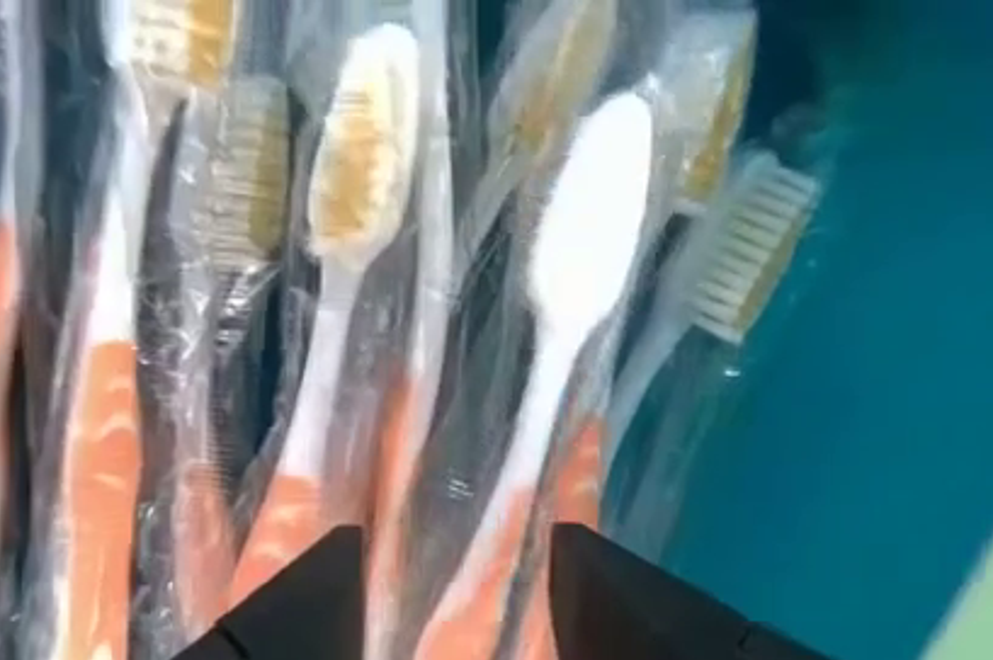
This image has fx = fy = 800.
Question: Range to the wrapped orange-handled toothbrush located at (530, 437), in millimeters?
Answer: 118

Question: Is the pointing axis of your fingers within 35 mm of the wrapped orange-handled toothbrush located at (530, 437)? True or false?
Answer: True

